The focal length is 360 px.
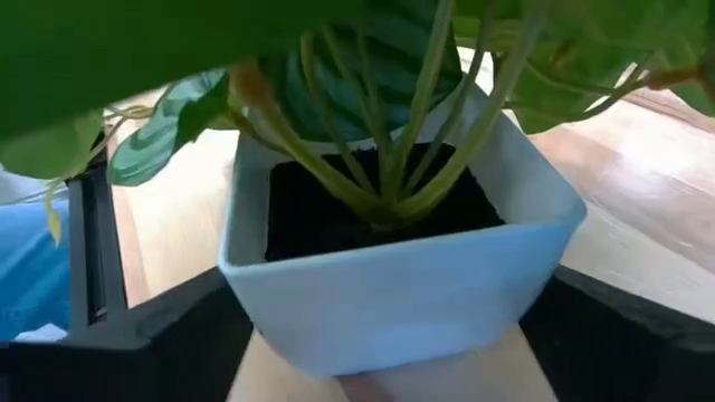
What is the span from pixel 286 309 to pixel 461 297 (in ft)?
0.12

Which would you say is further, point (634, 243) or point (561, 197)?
point (634, 243)

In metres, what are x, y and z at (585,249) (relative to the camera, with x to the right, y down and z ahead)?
(0.085, 0.019, 0.134)

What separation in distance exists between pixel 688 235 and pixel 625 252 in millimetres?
30

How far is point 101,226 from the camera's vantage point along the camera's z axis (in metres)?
0.17

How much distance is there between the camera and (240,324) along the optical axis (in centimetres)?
8.5

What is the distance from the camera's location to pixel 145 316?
0.203ft

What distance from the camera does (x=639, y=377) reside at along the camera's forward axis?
6.2cm

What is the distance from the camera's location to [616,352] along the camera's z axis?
67mm

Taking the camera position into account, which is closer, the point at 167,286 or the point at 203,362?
the point at 203,362

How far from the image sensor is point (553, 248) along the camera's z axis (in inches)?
2.79

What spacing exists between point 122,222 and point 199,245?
45mm

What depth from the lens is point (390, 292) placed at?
7.4 centimetres

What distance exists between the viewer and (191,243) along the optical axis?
15.5 cm

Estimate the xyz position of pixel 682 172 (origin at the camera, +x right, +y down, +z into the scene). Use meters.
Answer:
(0.149, -0.012, 0.164)

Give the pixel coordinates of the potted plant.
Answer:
(390, 223)

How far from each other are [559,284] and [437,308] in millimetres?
29

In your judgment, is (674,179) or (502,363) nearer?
(502,363)
